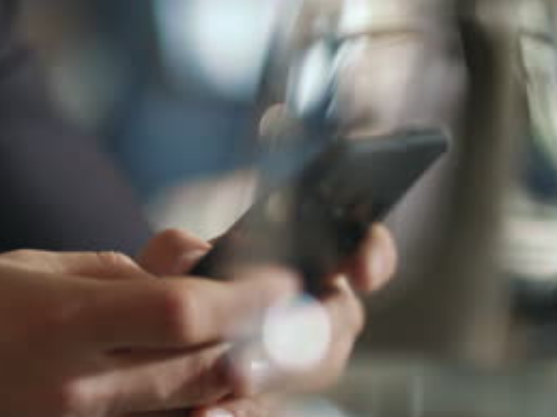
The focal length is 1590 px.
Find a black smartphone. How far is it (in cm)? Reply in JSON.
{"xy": [323, 203], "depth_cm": 63.6}
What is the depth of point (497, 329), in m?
0.639
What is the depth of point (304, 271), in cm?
62.4
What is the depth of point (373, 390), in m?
0.655
